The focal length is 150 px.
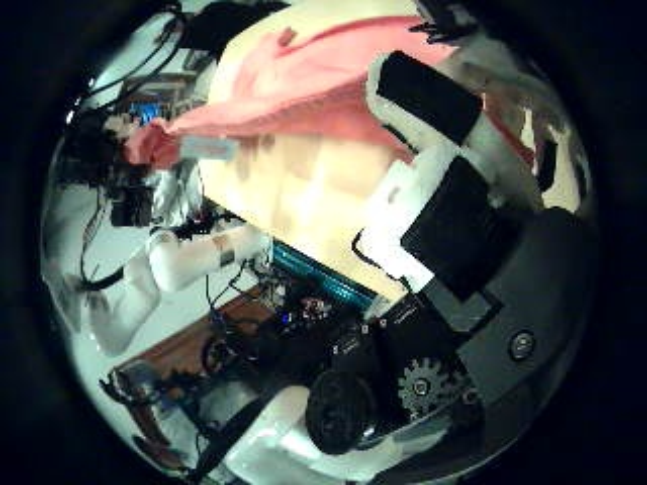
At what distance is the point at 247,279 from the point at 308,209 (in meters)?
1.844

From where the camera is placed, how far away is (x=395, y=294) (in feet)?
0.815

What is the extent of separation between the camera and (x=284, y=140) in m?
0.277

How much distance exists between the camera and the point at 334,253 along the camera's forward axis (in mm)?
294

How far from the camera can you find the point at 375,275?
26.1 cm

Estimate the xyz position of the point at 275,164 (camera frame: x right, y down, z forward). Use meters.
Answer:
(-0.093, -0.161, 0.306)

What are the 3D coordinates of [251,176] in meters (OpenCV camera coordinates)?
(-0.173, -0.160, 0.359)

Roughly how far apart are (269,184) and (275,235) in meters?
0.123

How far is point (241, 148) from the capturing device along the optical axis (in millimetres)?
353

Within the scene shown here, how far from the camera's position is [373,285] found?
0.268 metres

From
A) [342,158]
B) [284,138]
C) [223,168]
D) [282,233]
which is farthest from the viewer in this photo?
[223,168]

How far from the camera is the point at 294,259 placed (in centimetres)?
42.9

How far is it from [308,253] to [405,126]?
11.45 inches

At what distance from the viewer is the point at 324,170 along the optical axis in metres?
0.254

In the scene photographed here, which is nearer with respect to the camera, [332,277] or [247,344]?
[247,344]

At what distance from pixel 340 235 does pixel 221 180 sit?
455 mm

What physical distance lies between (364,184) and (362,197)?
2.0cm

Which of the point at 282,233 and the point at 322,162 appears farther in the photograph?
the point at 282,233

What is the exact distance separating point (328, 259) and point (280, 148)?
255 millimetres

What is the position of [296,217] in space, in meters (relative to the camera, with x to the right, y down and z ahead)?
(-0.047, -0.045, 0.317)

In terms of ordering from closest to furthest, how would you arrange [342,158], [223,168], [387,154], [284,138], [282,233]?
[387,154]
[342,158]
[284,138]
[282,233]
[223,168]

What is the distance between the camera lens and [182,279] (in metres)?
0.251

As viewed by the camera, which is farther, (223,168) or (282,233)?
(223,168)
